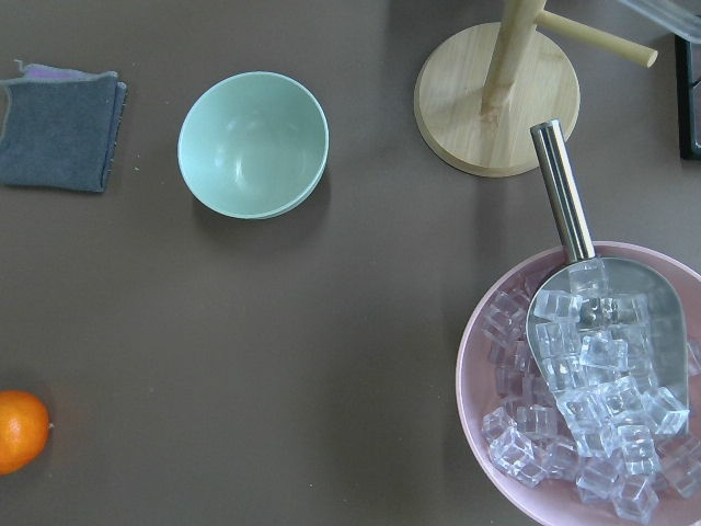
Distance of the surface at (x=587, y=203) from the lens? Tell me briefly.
Its depth is about 17.9 in.
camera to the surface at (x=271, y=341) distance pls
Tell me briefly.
The surface at (x=271, y=341) sits about 18.4 in away.
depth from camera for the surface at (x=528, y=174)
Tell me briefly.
18.3 in, roughly.
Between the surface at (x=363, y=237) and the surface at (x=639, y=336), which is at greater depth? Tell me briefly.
My answer is the surface at (x=363, y=237).
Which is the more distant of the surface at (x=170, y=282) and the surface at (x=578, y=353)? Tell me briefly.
The surface at (x=170, y=282) sits farther back.
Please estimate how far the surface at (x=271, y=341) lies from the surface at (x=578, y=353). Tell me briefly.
Roughly 10.2 in.
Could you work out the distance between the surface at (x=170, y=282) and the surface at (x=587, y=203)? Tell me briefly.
About 15.5 in apart.
